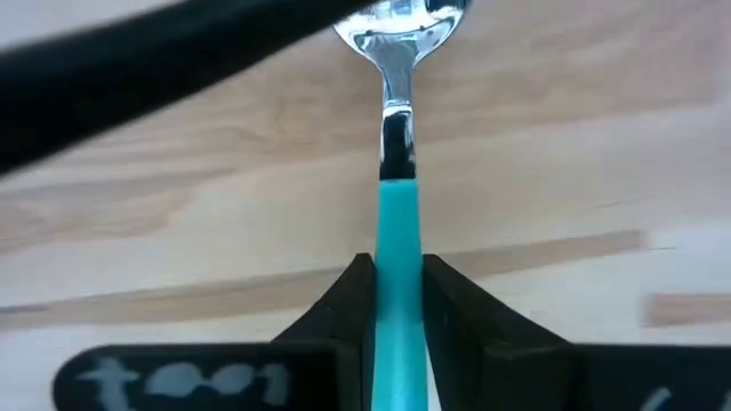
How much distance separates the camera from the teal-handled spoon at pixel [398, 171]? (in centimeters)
10.1 cm
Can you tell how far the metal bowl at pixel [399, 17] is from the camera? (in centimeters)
10.2 cm
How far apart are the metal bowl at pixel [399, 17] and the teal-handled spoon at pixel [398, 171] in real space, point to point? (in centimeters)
4.3 cm
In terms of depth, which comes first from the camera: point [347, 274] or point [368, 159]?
Point [347, 274]
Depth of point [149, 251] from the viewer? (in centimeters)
15.0 cm
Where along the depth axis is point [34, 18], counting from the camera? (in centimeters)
12.9 cm
